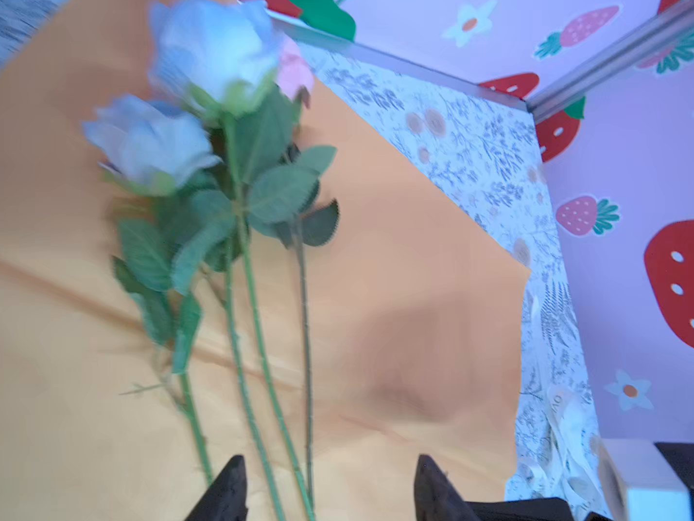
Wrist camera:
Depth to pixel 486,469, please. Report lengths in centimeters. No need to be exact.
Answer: around 37 centimeters
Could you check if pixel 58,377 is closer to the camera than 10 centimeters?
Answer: no
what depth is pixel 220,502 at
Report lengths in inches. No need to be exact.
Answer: around 3 inches
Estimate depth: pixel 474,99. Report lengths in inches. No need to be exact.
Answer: around 20 inches
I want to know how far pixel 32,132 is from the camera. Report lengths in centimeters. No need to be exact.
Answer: around 21 centimeters
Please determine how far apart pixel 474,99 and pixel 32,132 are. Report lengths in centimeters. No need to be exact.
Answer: around 51 centimeters
